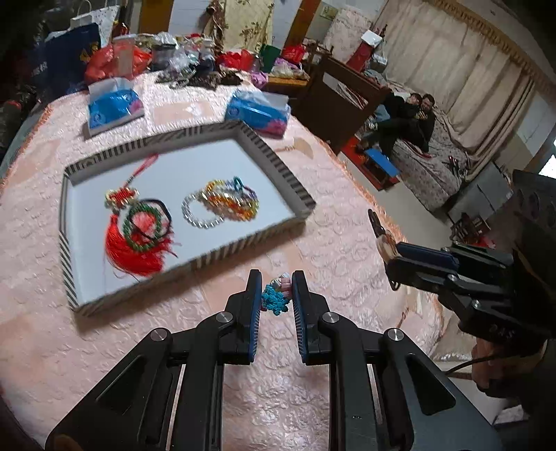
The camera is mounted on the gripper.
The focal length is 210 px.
1. what is distance of the surface at (455, 228) to the camera
A: 421.5cm
B: 197.2cm
B
2. By what amount is the surface at (266, 207) deeper than the surface at (162, 336)?
A: 51.2cm
B: 224.3cm
C: 24.4cm
D: 107.1cm
C
3. checking depth order, the surface at (221, 280) or the surface at (420, 283) nearer the camera?
A: the surface at (221, 280)
B: the surface at (420, 283)
B
4. is the surface at (140, 346) more distant from the lens than the surface at (361, 150)
A: No
B: Yes
A
5. So how far is the surface at (266, 207) from the surface at (420, 283)?
A: 23.2cm
B: 13.4cm
A
6. distance the surface at (140, 346) and the surface at (221, 280)
A: 26.9cm
B: 17.7cm
B
